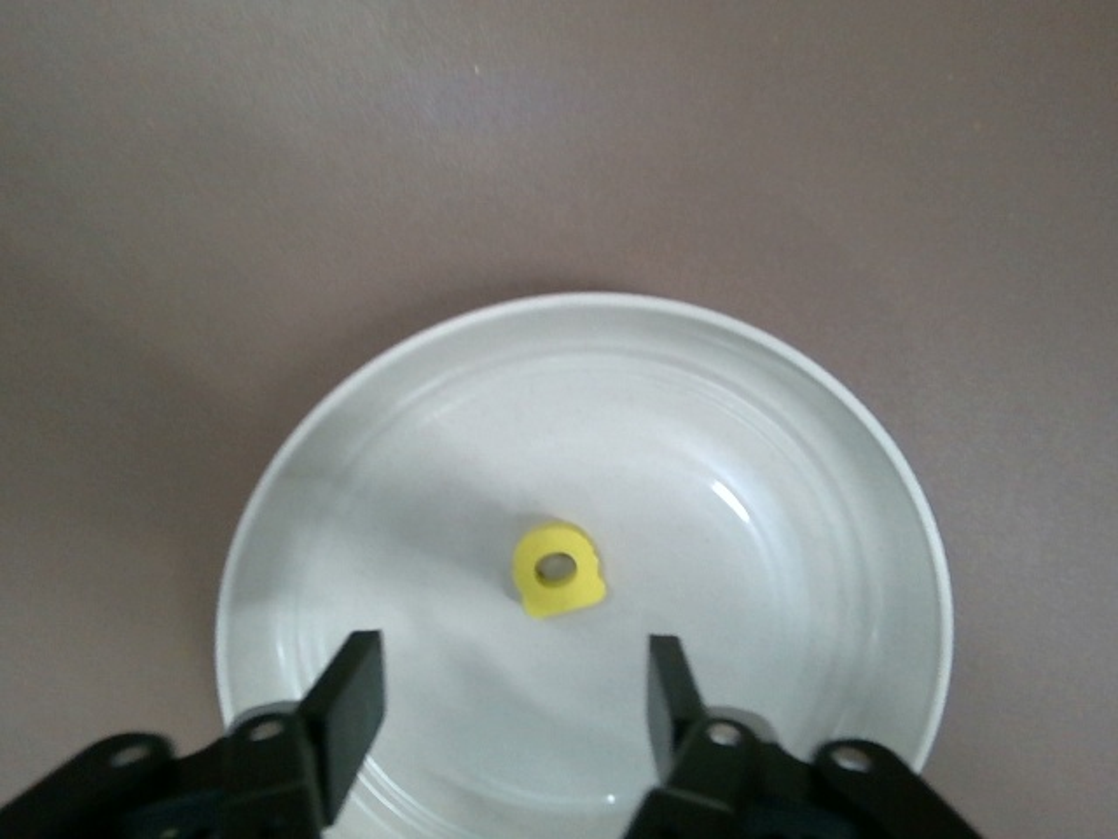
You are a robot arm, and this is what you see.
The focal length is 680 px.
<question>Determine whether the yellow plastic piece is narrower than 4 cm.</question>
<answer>yes</answer>
